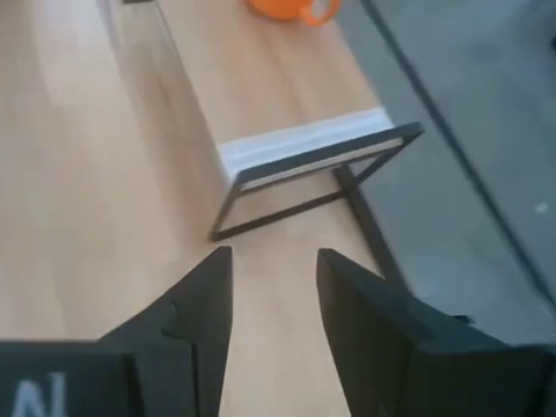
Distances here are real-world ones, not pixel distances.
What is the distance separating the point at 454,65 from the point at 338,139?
1.963 m

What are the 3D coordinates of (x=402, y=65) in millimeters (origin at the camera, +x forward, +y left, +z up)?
(1902, -607, 705)

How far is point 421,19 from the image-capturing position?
208.4 cm

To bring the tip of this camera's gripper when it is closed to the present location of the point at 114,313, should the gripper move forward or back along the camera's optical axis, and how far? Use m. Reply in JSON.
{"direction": "forward", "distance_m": 0.279}

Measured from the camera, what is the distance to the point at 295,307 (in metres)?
0.456

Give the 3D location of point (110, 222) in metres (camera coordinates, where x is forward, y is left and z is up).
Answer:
(0.420, 0.195, -0.017)

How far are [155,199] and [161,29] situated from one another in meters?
0.273

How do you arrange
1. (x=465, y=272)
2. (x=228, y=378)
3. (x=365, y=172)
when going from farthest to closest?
(x=465, y=272) > (x=365, y=172) > (x=228, y=378)

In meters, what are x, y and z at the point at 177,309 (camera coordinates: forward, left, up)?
(0.066, 0.018, -0.018)

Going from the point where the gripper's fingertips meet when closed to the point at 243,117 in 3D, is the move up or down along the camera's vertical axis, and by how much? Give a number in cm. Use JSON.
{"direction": "up", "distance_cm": 10.3}

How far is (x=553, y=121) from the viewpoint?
6.840ft

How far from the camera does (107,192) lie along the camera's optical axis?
43.1 cm

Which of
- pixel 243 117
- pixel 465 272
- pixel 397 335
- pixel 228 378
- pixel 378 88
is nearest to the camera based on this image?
pixel 397 335

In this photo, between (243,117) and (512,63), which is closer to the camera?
(243,117)

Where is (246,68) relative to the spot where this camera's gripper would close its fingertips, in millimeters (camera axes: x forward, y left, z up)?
(261, 33, 157)

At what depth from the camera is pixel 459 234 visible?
1.627 meters

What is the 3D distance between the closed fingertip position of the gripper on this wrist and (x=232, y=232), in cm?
36.0

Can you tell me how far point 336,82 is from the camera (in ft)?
1.331

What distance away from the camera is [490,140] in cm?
188.9

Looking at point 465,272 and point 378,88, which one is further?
point 378,88

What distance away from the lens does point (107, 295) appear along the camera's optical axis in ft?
1.286

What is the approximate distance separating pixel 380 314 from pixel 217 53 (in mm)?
351

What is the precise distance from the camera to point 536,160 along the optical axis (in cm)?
194.0

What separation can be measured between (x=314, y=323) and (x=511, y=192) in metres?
1.704

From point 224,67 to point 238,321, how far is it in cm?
27.5

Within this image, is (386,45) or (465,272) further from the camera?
(386,45)

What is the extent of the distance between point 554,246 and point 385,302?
2.083 metres
